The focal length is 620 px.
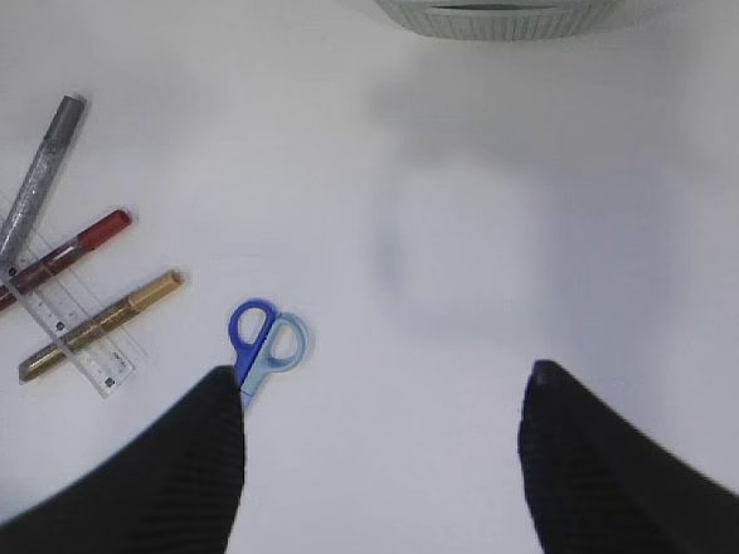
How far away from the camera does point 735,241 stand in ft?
1.112

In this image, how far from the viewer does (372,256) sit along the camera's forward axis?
1.259 feet

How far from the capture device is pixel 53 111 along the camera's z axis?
1.411 ft

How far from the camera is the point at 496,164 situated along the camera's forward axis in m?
0.366

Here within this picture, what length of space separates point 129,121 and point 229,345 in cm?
16.6

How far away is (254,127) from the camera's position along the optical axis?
1.309 ft

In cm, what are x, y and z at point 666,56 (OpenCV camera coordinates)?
(16.8, -12.5, 34.4)

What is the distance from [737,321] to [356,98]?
0.255 meters

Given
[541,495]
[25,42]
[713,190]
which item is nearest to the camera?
[541,495]

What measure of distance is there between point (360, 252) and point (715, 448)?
0.753 ft

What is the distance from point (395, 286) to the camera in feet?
1.249

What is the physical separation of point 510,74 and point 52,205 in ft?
1.042

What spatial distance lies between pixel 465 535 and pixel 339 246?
18.9cm

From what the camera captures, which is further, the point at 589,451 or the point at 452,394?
the point at 452,394

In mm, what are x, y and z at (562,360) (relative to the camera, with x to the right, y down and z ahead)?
(112, 49, 361)

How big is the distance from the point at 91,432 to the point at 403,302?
23.0 cm

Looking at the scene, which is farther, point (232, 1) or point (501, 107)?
point (232, 1)

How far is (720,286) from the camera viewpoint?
34.1 centimetres

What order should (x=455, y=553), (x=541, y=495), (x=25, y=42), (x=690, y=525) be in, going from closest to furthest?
(x=690, y=525) → (x=541, y=495) → (x=455, y=553) → (x=25, y=42)

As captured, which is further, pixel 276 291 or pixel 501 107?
pixel 276 291

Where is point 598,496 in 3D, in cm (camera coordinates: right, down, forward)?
(3.1, 2.9, 8.4)

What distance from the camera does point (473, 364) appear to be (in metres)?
0.372

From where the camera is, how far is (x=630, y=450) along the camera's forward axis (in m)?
0.086
